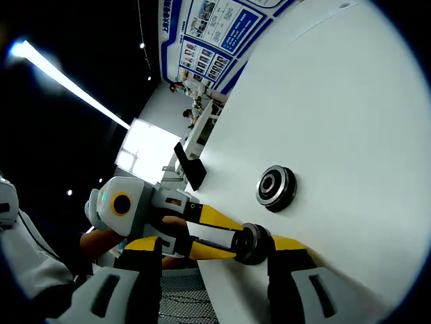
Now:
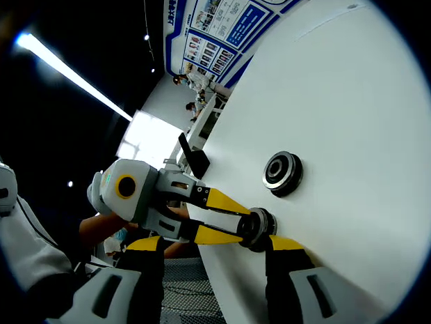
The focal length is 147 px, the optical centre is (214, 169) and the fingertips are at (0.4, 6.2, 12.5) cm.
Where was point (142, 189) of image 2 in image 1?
[138, 206]
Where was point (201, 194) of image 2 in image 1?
[195, 211]
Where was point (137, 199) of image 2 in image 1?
[132, 216]
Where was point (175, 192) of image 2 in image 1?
[169, 208]
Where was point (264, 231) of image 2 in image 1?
[257, 245]
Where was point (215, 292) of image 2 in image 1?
[211, 300]
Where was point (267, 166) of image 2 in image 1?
[260, 182]
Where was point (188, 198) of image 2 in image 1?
[182, 215]
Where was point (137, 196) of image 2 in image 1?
[132, 213]
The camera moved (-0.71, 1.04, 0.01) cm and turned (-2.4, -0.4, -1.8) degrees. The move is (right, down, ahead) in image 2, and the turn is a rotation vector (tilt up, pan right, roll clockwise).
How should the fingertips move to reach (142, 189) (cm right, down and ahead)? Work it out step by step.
Same point in image 1: (138, 206)
Lens distortion: too large to triangulate
Depth ≈ 14.5 cm
Right of the camera ≈ -7.8 cm
Down from the camera ≈ 2.2 cm
From the fingertips = (right, down, depth) − fingertips = (-7.8, 2.2, 14.5) − (0.4, 6.2, 12.5) = (-8.2, -4.0, 2.0) cm
Between the fingers? no
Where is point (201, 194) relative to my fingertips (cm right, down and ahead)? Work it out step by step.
Same point in image 1: (195, 211)
Lens distortion: small
Without the rotation = (195, 211) rotated by (2.4, 0.4, 1.8) degrees = (195, 204)
Disparity in y = 204 − 194 = 10 px
Pixels from centre = 204 − 169 = 35 px
Depth = (focal length × move down − pixels from centre × move ahead) / disparity = (147 × 1.04 − 35 × 0.01) / 10 = (152.88 − 0.35) / 10 = 152.53 / 10 = 15.3 cm
Right of the camera = (x − centre x) × depth / focal length = (201 − 214) × 15.3 / 147 = -1.4 cm
Down from the camera = (y − centre y) × depth / focal length = (194 − 169) × 15.3 / 147 = 2.6 cm
From the fingertips = (right, down, depth) − fingertips = (-1.4, 2.6, 15.3) − (0.4, 6.2, 12.5) = (-1.8, -3.6, 2.8) cm
Between the fingers? no
